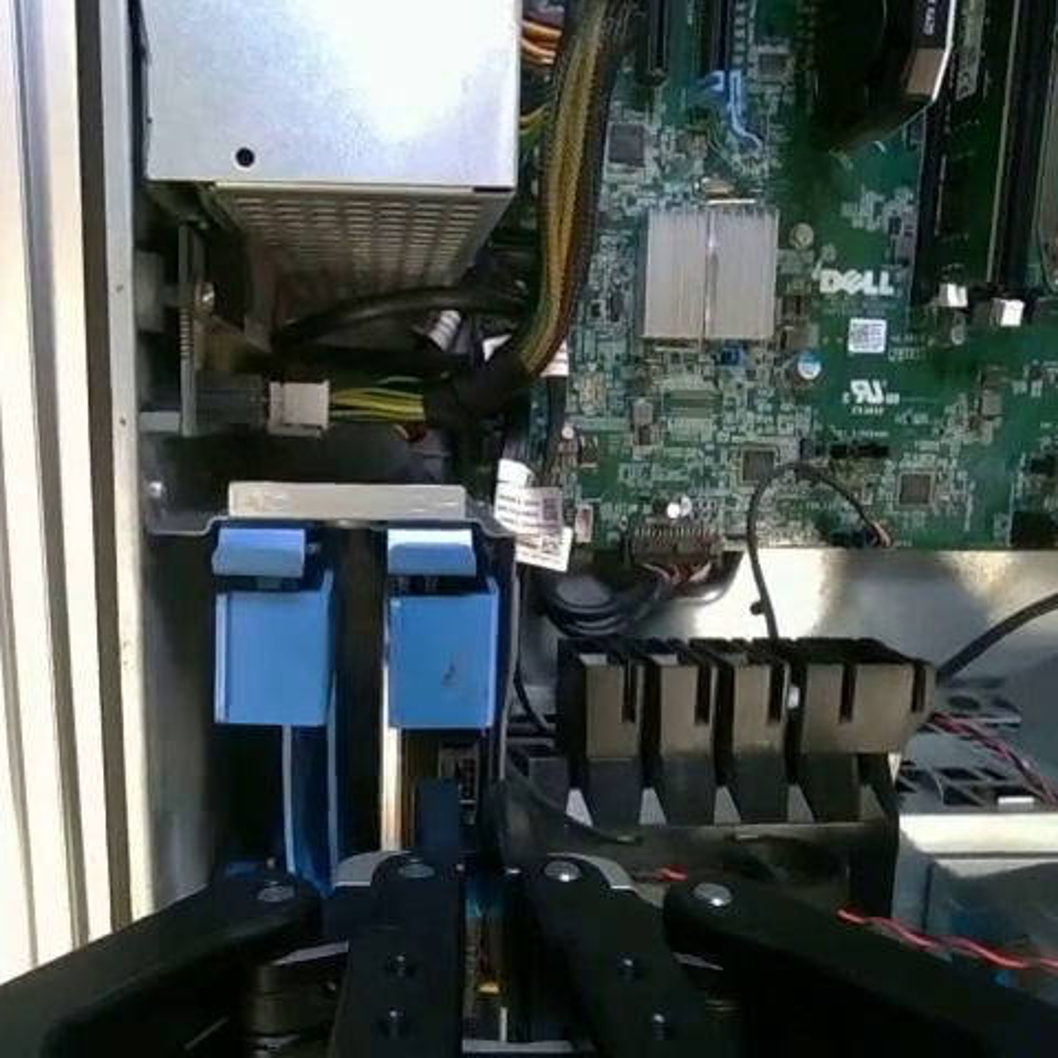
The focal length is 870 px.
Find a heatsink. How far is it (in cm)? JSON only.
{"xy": [706, 270], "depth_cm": 28.6}
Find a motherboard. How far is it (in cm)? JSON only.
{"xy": [951, 402], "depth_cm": 30.3}
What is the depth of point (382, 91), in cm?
14.4
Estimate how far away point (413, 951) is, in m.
0.086
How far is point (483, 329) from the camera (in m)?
0.304
